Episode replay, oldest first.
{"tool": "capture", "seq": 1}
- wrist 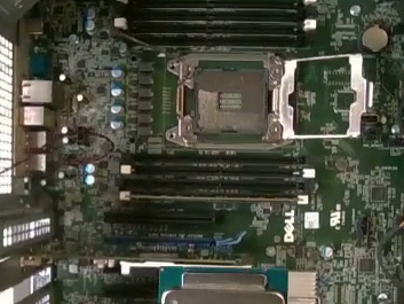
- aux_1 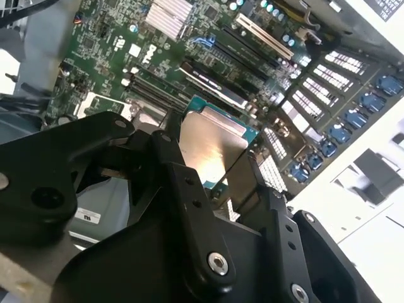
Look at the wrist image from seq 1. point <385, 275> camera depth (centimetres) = 36.6
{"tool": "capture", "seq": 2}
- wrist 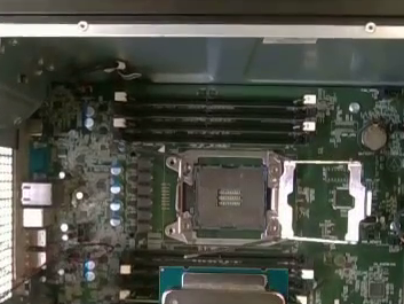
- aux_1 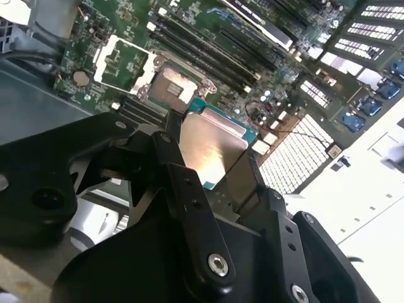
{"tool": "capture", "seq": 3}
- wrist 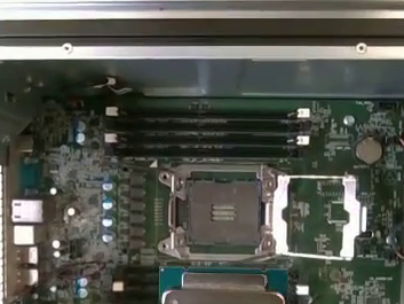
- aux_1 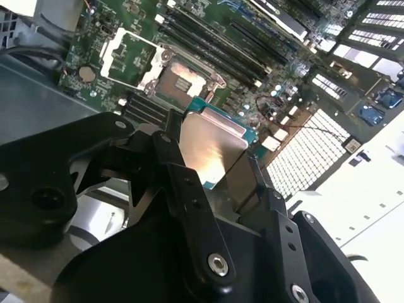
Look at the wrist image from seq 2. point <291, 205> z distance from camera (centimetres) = 36.3
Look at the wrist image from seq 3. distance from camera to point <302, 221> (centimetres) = 36.1
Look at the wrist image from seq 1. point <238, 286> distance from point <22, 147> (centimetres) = 24.8
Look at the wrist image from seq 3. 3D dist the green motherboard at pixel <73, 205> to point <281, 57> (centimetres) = 21.9
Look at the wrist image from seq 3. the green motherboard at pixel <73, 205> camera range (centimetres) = 36.1
